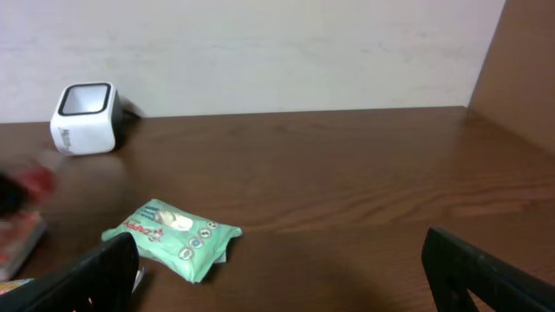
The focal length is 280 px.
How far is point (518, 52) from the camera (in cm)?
49.8
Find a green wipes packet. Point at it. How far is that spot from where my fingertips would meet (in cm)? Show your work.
Where the fingertips would meet: at (274, 258), depth ≈ 9.5 cm
Green wipes packet: at (173, 236), depth ≈ 26.9 cm
Forward = object depth − fingertip depth = 26.9 − 9.5 = 17.4 cm
Right of the fingertips ≈ -9.7 cm
Down from the fingertips ≈ 4.3 cm
Total distance = √(forward² + right² + down²) = √(17.4² + (-9.7)² + 4.3²) = 20.4 cm
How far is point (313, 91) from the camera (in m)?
0.575
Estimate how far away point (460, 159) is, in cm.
44.2
